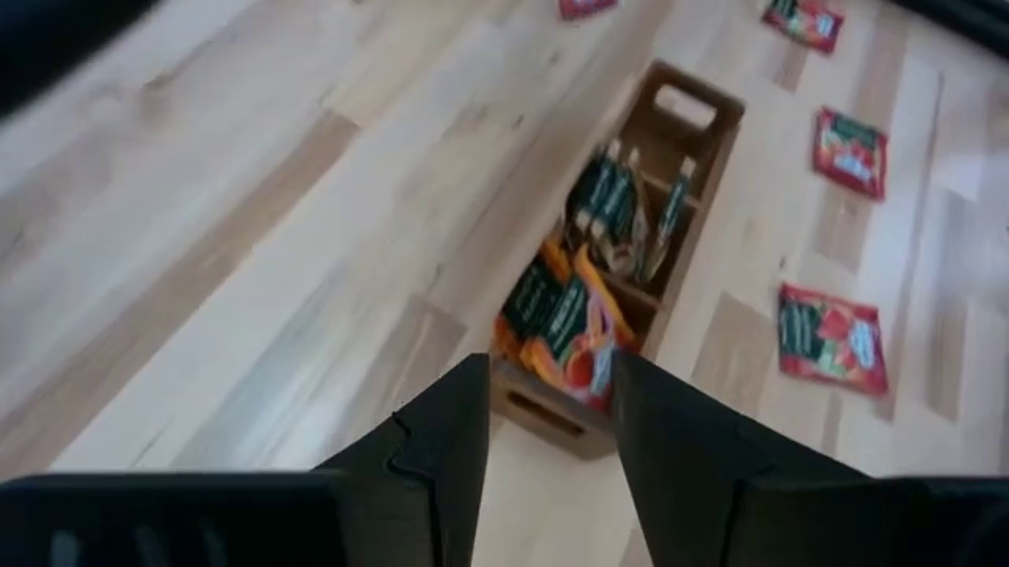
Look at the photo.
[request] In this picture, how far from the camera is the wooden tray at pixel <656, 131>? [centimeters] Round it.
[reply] 37 cm
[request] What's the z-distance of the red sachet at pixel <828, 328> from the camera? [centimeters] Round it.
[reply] 34 cm
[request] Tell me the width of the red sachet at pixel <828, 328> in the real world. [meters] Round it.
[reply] 0.07 m
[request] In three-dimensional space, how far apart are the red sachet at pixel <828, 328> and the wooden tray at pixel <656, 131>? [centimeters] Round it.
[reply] 18 cm
